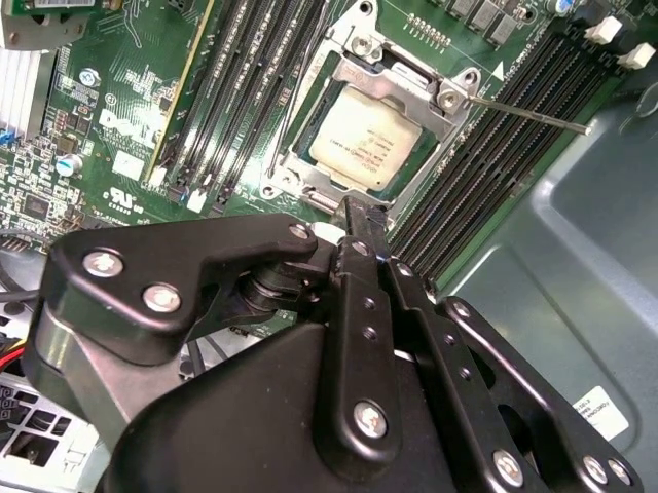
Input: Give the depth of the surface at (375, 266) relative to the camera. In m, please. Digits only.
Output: 0.119
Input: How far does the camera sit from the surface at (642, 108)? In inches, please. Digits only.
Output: 6.8
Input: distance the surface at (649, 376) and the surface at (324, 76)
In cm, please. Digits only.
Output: 16.4
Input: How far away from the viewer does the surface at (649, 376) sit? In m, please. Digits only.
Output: 0.127
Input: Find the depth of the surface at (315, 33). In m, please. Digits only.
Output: 0.171
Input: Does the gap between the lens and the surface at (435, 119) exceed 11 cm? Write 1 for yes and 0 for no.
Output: 1
